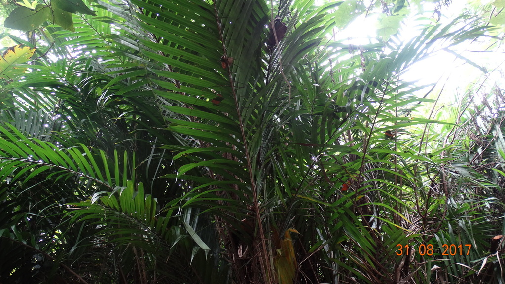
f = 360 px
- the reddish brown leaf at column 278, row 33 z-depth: 1.56 m.
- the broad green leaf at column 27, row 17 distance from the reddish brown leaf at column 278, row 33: 0.94 m.
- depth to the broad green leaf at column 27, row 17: 1.24 m.
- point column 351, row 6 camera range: 1.77 m.
